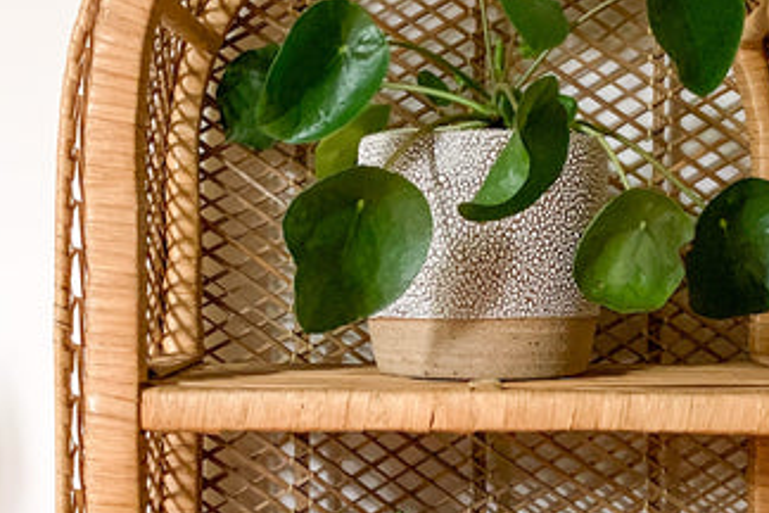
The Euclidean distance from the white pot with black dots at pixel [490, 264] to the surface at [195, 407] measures 6.9 inches.
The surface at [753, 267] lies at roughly 41.2 inches from the camera.
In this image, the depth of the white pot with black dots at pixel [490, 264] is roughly 41.2 inches.
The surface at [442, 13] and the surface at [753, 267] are 12.2 inches apart.
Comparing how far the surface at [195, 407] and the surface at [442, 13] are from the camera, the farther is the surface at [442, 13].
